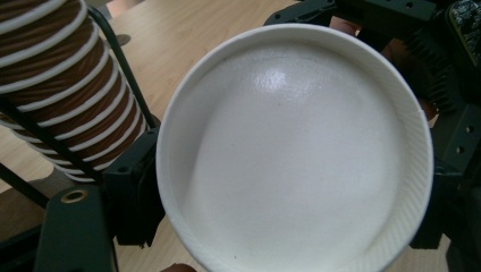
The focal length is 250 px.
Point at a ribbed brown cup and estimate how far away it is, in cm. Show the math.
Position in the image: (64, 102)
Edge pixels: (27, 114), (117, 66)
Span in pixels = √((117 - 27)² + (114 - 66)²) = 102 px
Real span ≈ 6.5 cm
Distance from the camera = focal length · real span / span in pixels = 250 · 6.5 / 102 = 15.9 cm
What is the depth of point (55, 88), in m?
0.145
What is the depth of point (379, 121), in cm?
7.9
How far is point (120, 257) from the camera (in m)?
0.185
